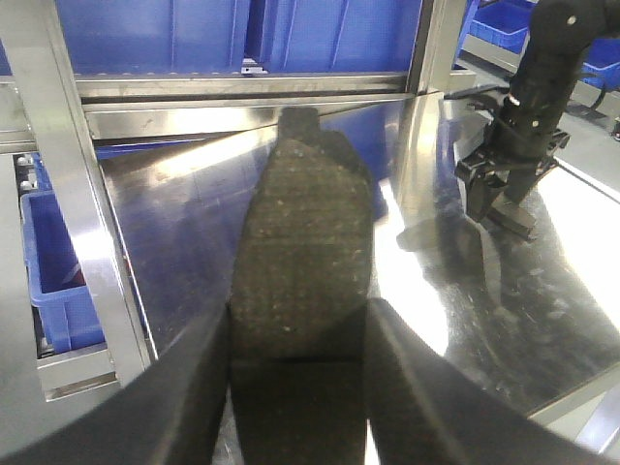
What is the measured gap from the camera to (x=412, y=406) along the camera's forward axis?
0.07 m

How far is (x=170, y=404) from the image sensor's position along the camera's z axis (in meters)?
0.07

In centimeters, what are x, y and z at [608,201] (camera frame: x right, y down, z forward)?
(40.3, -1.3, 62.5)

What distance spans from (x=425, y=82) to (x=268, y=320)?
2.725 ft

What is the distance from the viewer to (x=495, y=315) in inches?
18.09

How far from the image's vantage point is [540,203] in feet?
2.01

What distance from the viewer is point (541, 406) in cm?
38.6

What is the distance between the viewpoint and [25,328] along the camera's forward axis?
139.2 centimetres

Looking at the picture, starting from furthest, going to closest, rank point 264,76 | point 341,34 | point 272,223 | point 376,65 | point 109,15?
point 376,65 → point 341,34 → point 264,76 → point 109,15 → point 272,223

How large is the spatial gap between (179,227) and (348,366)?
456 millimetres

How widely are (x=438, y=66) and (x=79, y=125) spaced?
1.957 ft

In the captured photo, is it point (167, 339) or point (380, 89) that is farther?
point (380, 89)

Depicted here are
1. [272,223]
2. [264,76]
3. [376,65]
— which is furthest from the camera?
[376,65]

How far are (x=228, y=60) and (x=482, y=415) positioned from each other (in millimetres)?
811

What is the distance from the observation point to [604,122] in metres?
2.65

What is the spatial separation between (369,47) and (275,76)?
0.698 ft

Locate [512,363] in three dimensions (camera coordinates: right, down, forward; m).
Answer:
(0.185, 0.133, 0.415)

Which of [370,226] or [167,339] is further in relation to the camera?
[167,339]

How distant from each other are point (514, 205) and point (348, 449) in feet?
1.72

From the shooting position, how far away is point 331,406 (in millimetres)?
117

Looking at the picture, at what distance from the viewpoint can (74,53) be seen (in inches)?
27.34

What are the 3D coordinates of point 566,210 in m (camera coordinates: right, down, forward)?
(0.336, 0.000, 0.604)

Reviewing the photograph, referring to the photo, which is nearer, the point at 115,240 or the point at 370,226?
the point at 370,226
